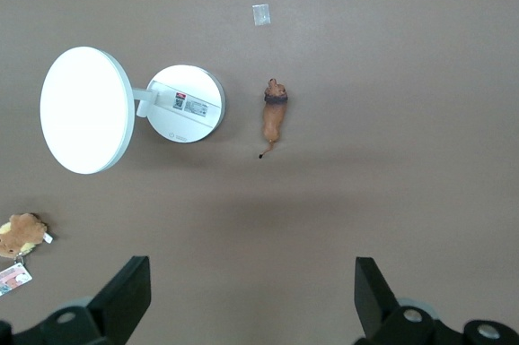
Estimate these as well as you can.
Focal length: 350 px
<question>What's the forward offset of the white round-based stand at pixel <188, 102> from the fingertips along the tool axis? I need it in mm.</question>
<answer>371mm</answer>
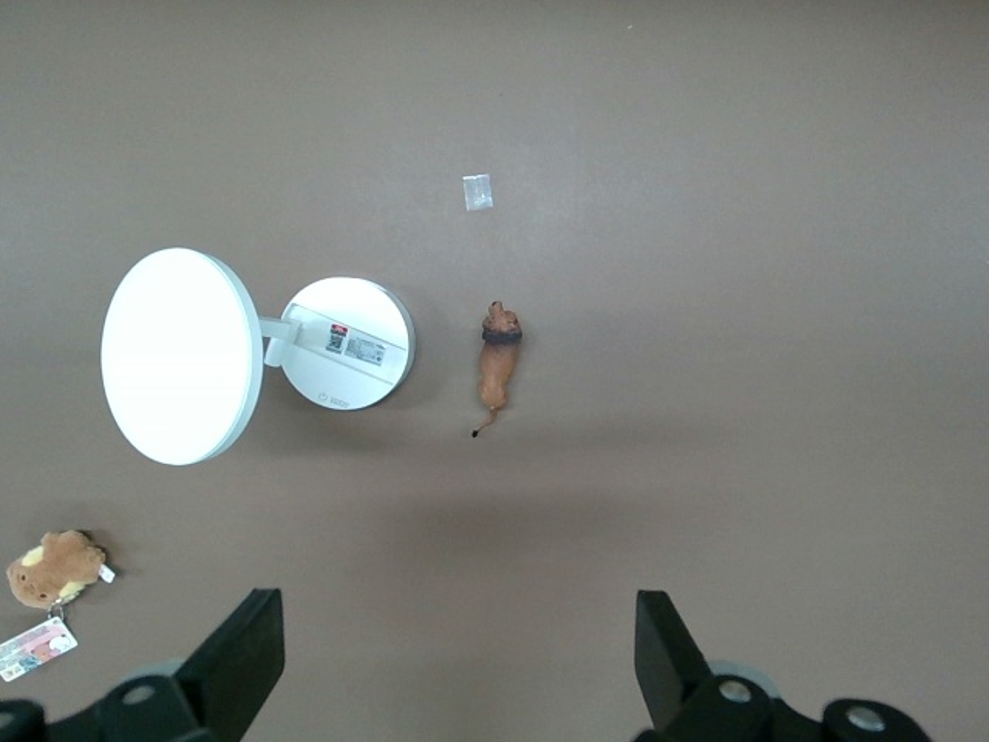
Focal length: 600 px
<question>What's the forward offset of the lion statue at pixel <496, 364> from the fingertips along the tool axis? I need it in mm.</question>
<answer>345mm</answer>
